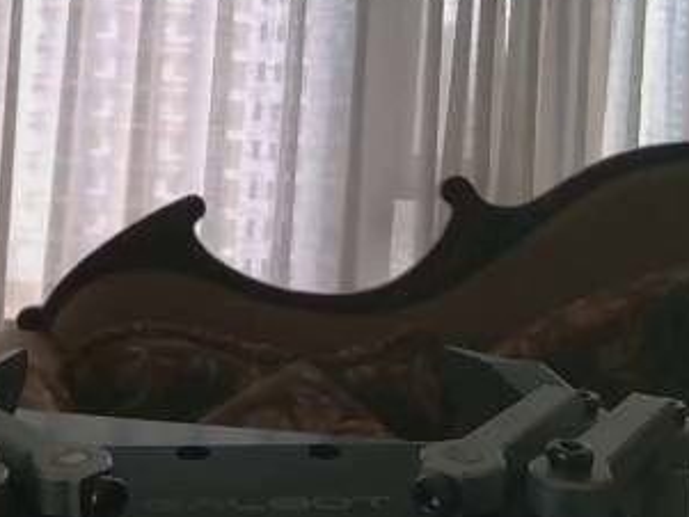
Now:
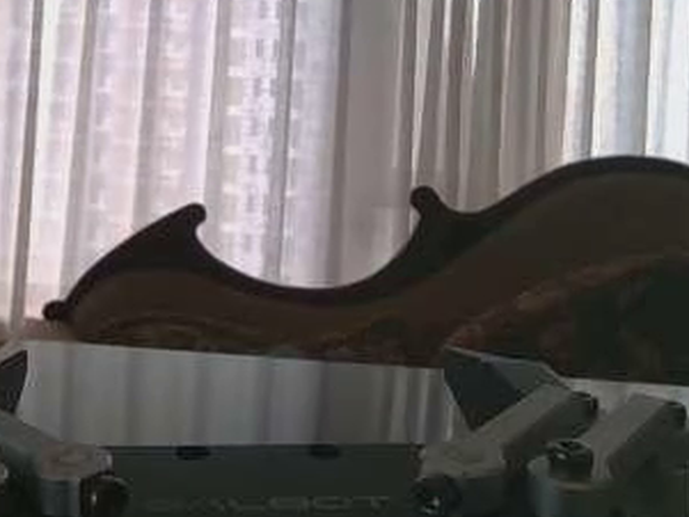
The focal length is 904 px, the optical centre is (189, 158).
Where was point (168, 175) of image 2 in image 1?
[167, 160]
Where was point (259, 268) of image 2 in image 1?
[266, 268]
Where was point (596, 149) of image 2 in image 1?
[643, 136]
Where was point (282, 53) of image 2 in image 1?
[292, 25]
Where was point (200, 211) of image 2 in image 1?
[199, 204]
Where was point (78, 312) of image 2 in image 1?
[58, 322]
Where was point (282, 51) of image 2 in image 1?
[292, 25]
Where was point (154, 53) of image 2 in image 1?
[149, 27]
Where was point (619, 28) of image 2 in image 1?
[670, 0]
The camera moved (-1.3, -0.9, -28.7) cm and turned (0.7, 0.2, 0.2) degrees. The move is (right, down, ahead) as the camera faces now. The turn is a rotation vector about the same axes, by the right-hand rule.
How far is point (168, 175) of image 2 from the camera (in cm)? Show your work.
In image 1: (167, 160)
Lens distortion: small
Without the rotation = (167, 160) rotated by (-0.7, -0.2, -0.2) degrees = (164, 171)
Disparity in x = 164 - 168 = -4 px, too small to triangulate
Depth: about 271.6 cm
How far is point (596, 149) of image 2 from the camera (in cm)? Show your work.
In image 1: (643, 136)
Lens distortion: small
Without the rotation = (643, 136) rotated by (-0.7, -0.2, -0.2) degrees = (639, 146)
Disparity in x = 639 - 596 = 43 px
Pixels from centre = 639 - 189 = 450 px
Depth = (focal length * move right - pixels from centre * move ahead) / disparity = (904 * (-1.3) - 450 * (-28.7)) / 43 = (-1175.2 - (-12915)) / 43 = 11739.8 / 43 = 273.0 cm
